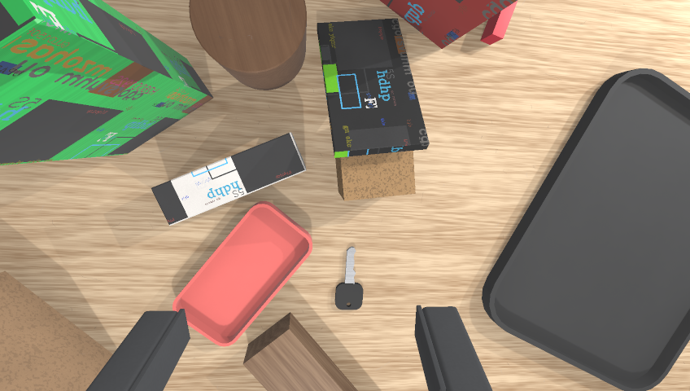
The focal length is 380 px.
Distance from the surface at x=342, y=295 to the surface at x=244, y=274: 3 inches
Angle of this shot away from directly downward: 10°
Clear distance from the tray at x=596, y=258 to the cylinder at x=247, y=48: 9 inches
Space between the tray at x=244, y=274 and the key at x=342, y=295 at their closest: 1 inch
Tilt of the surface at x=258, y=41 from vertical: 90°
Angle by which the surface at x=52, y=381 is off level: 90°
